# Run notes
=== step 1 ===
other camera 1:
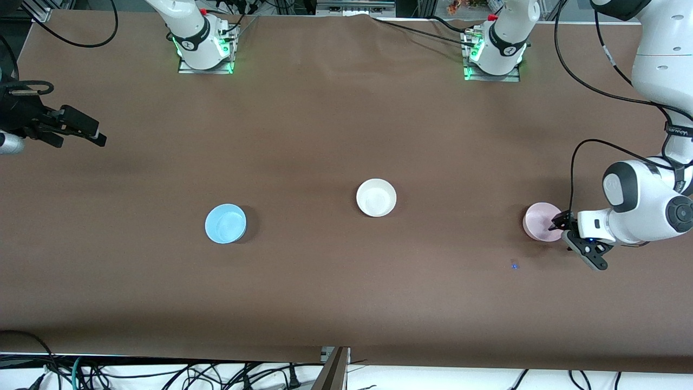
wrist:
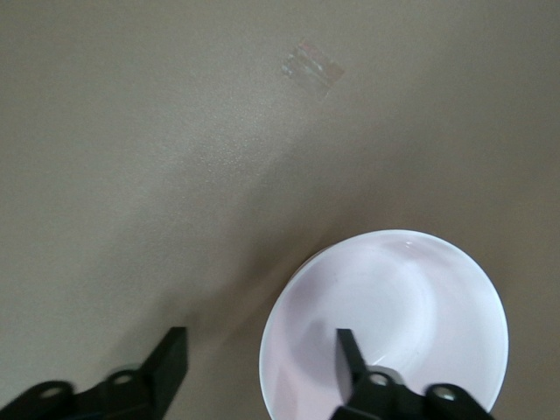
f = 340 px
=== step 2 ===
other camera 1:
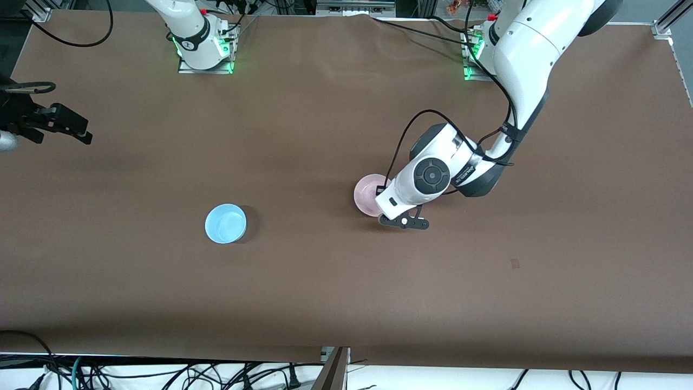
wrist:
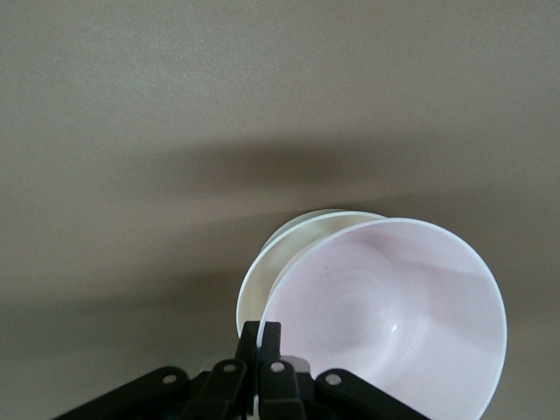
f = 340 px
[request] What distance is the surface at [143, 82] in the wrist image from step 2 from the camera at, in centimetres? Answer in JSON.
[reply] {"result_cm": 18.8}
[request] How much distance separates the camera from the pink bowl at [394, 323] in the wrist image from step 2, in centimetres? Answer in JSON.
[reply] {"result_cm": 20.9}
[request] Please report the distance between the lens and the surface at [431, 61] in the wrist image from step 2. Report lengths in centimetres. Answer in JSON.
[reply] {"result_cm": 20.0}
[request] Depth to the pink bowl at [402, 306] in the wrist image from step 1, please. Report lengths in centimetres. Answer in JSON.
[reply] {"result_cm": 20.4}
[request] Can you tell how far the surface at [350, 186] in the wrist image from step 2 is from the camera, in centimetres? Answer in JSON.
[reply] {"result_cm": 21.8}
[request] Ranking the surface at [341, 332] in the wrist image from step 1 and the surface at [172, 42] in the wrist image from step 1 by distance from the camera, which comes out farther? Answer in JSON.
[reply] {"result": "surface at [172, 42] in the wrist image from step 1"}
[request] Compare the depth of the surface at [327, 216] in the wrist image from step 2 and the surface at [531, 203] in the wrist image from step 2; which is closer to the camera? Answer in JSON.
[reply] {"result": "surface at [327, 216] in the wrist image from step 2"}
